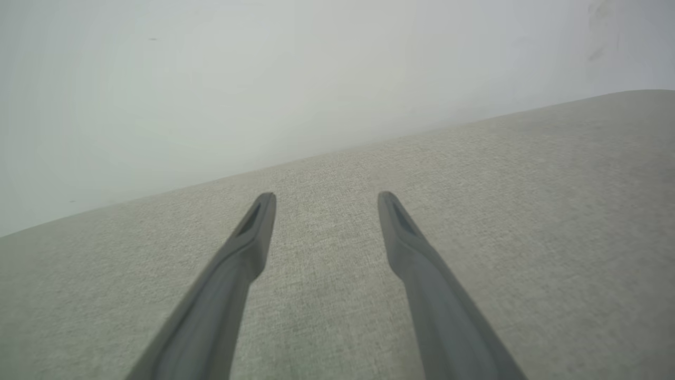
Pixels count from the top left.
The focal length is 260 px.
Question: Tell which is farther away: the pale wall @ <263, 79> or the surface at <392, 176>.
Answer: the pale wall @ <263, 79>

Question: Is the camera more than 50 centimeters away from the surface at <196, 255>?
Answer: no

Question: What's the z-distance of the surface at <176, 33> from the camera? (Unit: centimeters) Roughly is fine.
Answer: approx. 38 centimeters

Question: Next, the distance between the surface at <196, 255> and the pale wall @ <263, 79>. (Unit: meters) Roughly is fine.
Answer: approx. 0.34 meters

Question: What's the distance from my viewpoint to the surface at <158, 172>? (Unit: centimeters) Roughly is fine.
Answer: approx. 48 centimeters

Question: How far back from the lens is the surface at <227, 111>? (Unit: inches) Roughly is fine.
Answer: approx. 18 inches

